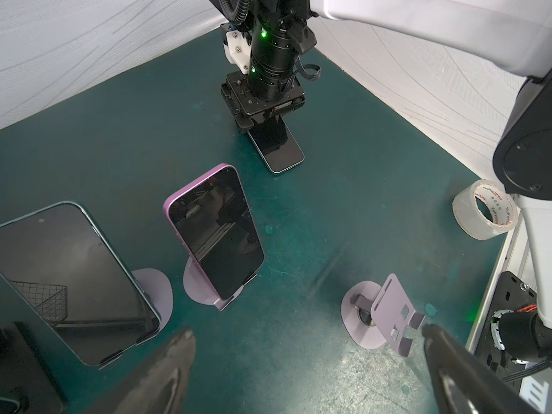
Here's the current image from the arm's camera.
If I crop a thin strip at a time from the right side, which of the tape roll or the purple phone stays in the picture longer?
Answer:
the purple phone
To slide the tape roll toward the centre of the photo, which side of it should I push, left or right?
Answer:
right
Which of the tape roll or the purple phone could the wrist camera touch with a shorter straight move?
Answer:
the purple phone
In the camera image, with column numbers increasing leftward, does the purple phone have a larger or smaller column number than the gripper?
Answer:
larger
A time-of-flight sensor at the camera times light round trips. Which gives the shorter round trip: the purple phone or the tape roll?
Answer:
the purple phone
